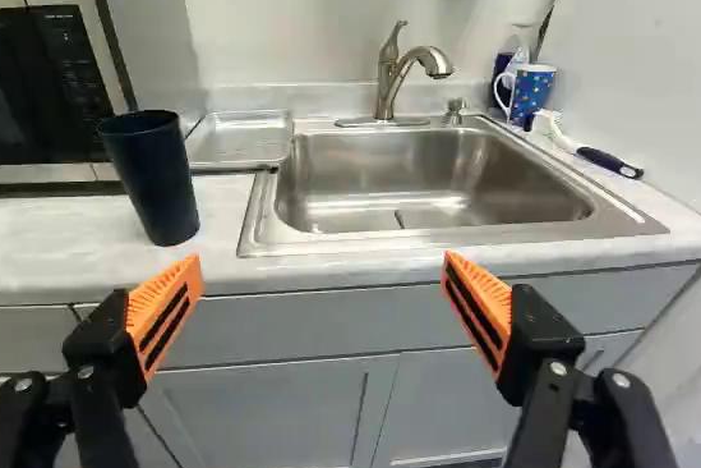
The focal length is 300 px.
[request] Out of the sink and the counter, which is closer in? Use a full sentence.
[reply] In the comparison between the sink and the counter, the closer to the camera is the counter.
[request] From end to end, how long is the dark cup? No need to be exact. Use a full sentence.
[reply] The longest side of the dark cup is approximately 181 millimetres.
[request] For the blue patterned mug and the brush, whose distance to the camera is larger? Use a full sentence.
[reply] Between the blue patterned mug and the brush, the object deeper in the scene is the blue patterned mug.
